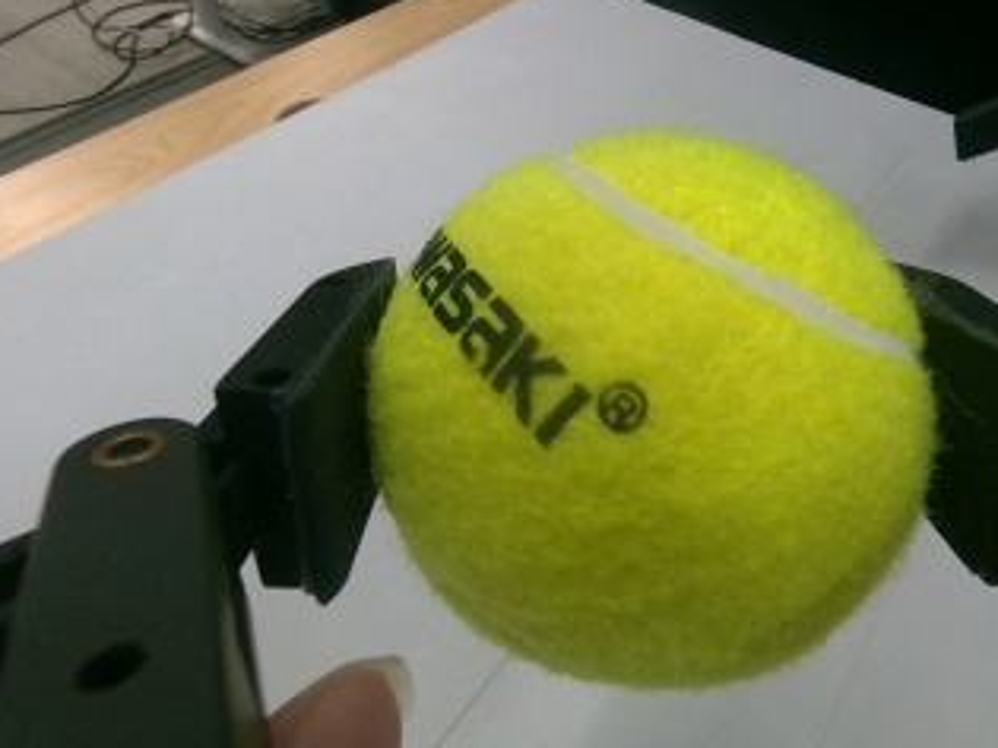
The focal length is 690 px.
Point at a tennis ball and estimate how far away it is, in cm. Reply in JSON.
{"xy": [654, 423], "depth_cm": 5.3}
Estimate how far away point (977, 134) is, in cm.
33.5
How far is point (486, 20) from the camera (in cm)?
50.4
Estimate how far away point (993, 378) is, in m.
0.080
